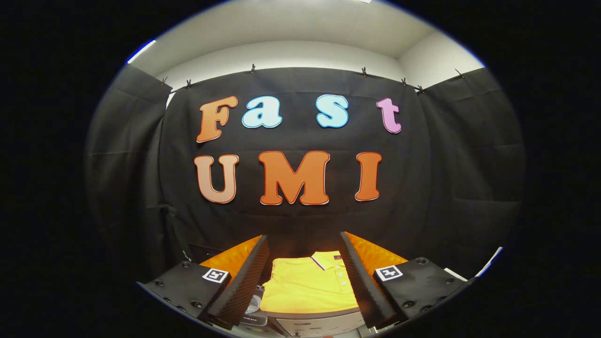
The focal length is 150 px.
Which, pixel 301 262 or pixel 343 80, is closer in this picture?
pixel 301 262

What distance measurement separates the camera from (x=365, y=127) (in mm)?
827

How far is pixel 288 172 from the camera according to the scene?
2.611 ft

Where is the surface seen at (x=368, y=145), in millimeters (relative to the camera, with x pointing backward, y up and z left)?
(-828, 199, -374)

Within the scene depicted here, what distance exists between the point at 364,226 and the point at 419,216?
0.48m

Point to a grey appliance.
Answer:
[319,322]

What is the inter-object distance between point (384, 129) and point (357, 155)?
291 millimetres

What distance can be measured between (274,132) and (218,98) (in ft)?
1.74

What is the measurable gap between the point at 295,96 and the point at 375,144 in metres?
0.58

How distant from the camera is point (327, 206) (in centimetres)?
81.5

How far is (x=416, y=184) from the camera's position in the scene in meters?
0.85

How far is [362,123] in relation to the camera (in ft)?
2.71

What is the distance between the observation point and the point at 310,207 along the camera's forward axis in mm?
810

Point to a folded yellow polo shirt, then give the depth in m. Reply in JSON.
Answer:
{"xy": [307, 287], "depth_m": 0.323}

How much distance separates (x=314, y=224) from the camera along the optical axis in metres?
0.82

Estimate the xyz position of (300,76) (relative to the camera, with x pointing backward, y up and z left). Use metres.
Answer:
(-0.821, 0.752, 0.028)

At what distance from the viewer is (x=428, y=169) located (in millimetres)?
853
